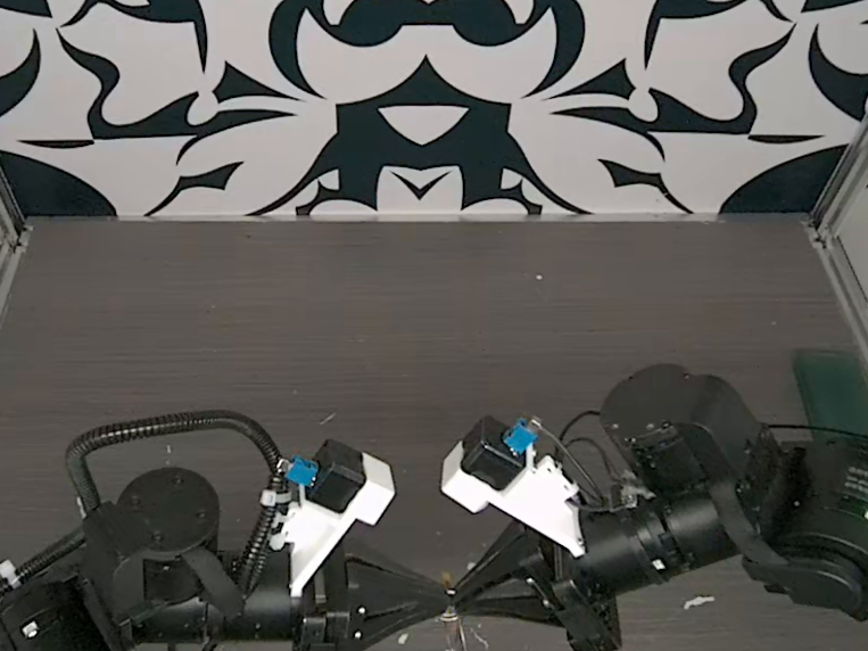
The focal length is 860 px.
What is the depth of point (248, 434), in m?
0.500
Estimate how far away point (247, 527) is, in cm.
50.5
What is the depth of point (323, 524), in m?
0.517
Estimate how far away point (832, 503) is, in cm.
43.5
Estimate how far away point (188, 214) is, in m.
1.253
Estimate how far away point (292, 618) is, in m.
0.529
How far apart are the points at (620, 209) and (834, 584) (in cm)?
90.7
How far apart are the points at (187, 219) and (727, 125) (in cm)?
76.2
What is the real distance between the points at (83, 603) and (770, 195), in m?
1.090
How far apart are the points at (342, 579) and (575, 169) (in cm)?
82.3
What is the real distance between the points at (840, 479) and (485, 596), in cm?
23.3
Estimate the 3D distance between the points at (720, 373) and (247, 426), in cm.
26.1
